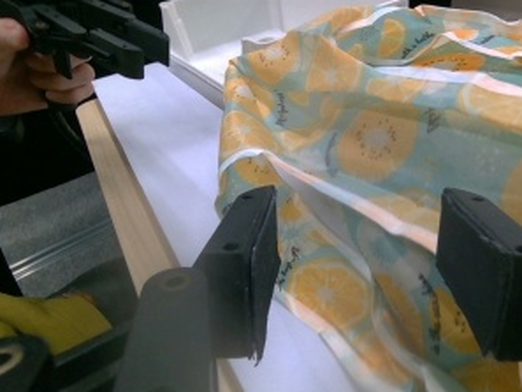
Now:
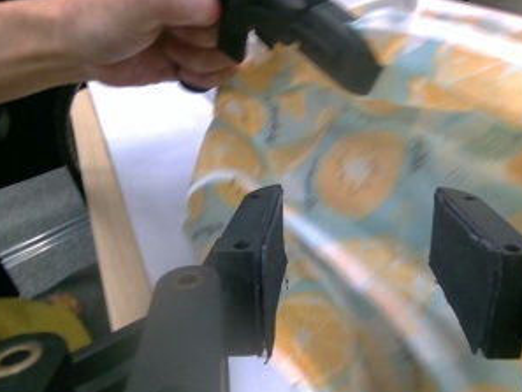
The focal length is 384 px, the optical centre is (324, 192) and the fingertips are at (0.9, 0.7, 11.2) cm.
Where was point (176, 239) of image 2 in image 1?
[207, 216]
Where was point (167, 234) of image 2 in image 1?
[197, 212]
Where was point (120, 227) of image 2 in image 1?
[140, 213]
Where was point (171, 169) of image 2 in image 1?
[197, 149]
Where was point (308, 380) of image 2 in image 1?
[333, 327]
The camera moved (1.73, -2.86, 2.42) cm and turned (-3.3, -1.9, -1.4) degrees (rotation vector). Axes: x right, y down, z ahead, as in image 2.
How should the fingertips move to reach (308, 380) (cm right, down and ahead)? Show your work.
Match in image 1: (333, 327)
Lens distortion: small
With the camera's turn undone = (333, 327) rotated by (3.3, 1.9, 1.4) degrees = (342, 303)
Disparity in y = 303 − 380 = -77 px
Pixels from centre = 303 − 192 = 111 px
Depth = (focal length × move down − pixels from centre × move ahead) / disparity = (384 × (-2.86) − 111 × 2.42) / (-77) = (-1098.24 − 268.62) / (-77) = -1366.86 / (-77) = 17.8 cm
Right of the camera = (x − centre x) × depth / focal length = (308 − 324) × 17.8 / 384 = -0.7 cm
Down from the camera = (y − centre y) × depth / focal length = (380 − 192) × 17.8 / 384 = 8.7 cm
Offset = (right, down, depth) − fingertips = (-0.7, 8.7, 17.8) − (0.9, 0.7, 11.2) = (-1.6, 8.0, 6.6) cm
If I closed now, would that point be between the fingertips? no
